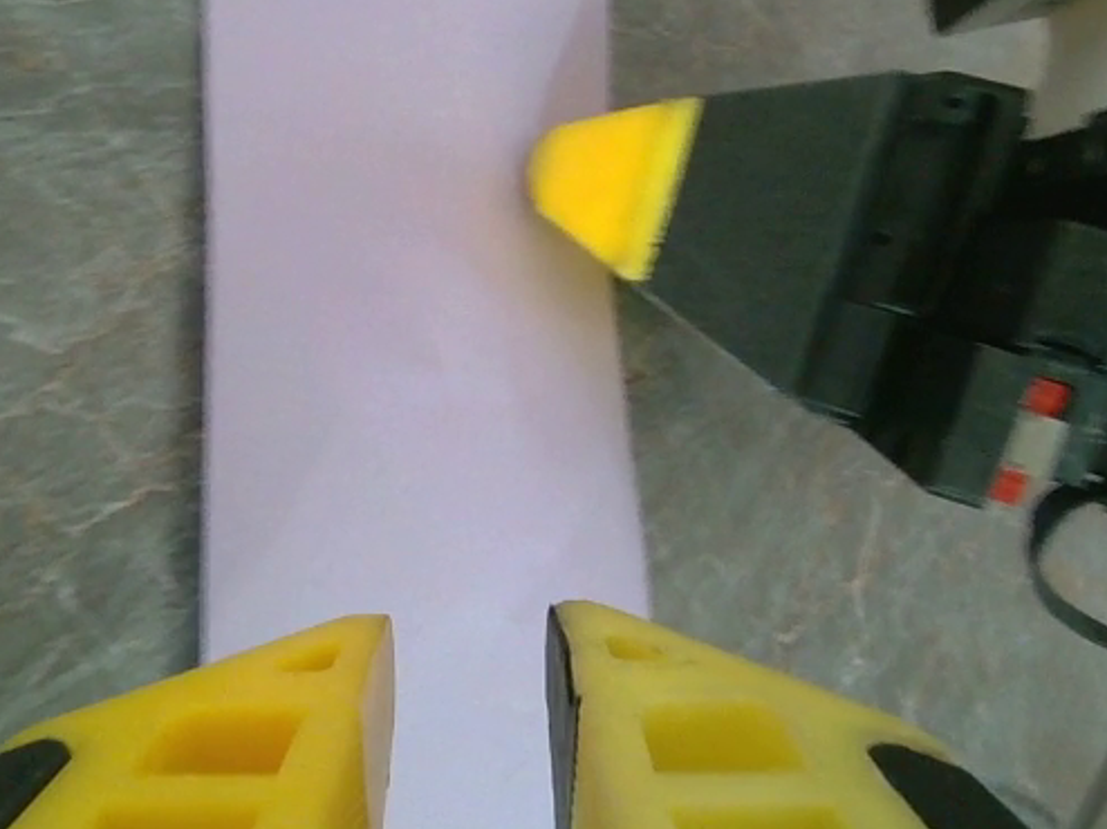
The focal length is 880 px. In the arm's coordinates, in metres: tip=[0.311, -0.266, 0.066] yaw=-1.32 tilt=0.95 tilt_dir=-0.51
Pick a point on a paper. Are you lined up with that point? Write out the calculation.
Paper: at (417, 440)
Going straight down, the gripper lands at: (223, 602)
Error right in the image ~ 0.037 m
Error up in the image ~ 0.025 m
Image right, in the arm's axes = (cos(yaw), sin(yaw)) = (cos(-1.32), sin(-1.32)) = (0.248, -0.969)
Image up, in the arm's axes = (-sin(yaw), cos(yaw)) = (0.969, 0.248)
Move = error right * image right + error up * image up = 0.037 * (0.248, -0.969) + 0.025 * (0.969, 0.248) = (0.033, -0.030) m
New position = tip + move = (0.311, -0.266) + (0.033, -0.030) = (0.344, -0.296) m
Length of the move = sqrt(0.033**2 + (-0.030)**2) = 0.045 m
Lined up (within 0.02 m)? 0.045 >= 0.02, so no
